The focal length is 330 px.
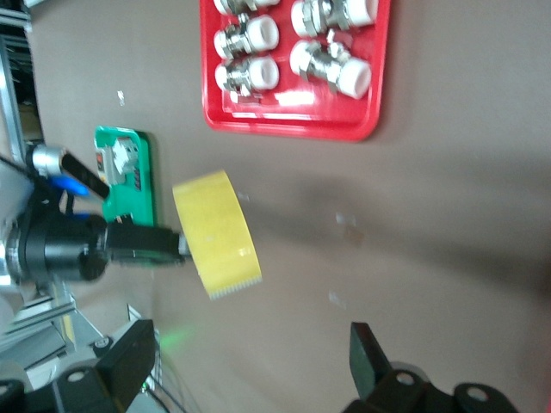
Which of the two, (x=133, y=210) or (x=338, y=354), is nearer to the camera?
(x=338, y=354)

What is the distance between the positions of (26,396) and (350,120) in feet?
1.357

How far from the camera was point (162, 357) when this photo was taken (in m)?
0.996

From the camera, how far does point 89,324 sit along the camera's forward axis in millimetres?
1441

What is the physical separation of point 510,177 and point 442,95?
0.112 metres

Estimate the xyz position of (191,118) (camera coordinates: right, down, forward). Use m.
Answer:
(-0.173, -0.180, 0.669)

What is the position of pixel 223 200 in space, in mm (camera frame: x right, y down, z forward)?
(-50, -6, 306)

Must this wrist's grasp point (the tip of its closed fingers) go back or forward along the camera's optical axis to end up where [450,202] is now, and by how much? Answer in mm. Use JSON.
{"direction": "forward", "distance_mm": 217}

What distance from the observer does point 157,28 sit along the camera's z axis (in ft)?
2.244

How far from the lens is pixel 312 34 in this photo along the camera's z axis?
1.340 feet

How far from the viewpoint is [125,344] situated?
12.6 centimetres

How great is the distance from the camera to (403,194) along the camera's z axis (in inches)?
16.36

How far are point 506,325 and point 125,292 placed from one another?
1.053 m

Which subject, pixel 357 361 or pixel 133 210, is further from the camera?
pixel 133 210

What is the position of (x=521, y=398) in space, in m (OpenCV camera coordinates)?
(0.273, 0.215, 0.371)

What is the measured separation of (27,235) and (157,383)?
2.864 feet

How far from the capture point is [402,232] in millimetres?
425

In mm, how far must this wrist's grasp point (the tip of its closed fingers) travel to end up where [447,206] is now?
308

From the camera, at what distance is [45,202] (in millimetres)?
394

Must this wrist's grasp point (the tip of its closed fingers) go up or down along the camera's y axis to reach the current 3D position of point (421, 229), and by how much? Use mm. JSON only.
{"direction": "up", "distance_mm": 33}

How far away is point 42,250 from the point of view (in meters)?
0.364

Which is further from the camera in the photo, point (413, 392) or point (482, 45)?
point (482, 45)

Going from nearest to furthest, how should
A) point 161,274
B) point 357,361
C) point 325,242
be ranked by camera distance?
point 357,361
point 325,242
point 161,274

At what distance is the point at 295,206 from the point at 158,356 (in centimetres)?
76.5

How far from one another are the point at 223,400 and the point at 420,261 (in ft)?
2.102

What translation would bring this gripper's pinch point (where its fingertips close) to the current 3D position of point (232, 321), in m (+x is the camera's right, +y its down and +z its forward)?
(-0.087, 0.184, 0.550)

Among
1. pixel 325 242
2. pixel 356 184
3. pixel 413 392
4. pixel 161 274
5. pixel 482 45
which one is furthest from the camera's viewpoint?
pixel 161 274
